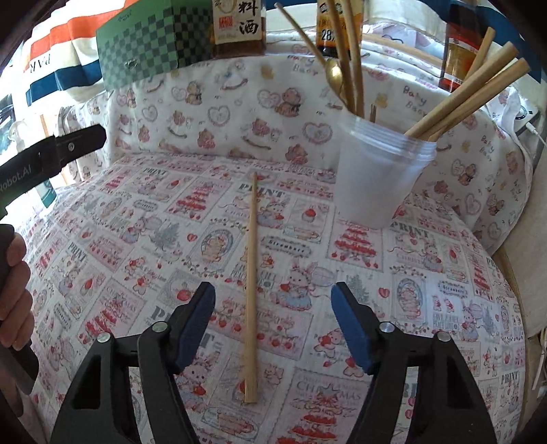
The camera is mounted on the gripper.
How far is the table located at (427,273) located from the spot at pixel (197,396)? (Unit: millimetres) around 217 millimetres
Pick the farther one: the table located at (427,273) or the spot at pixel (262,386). the table located at (427,273)
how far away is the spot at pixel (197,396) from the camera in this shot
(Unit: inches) around 3.8 inches
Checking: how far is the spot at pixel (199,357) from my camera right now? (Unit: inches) around 4.5 inches
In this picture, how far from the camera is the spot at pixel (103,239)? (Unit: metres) around 0.181 metres
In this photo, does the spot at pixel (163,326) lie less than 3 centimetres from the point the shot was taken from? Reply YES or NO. NO
